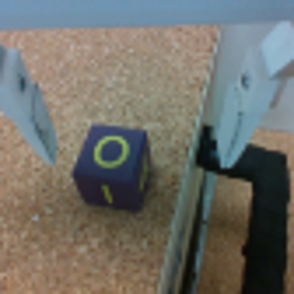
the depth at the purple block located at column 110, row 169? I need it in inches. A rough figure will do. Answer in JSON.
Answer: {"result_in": 8}
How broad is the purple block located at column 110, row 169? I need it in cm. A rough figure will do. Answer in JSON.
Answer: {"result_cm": 4}
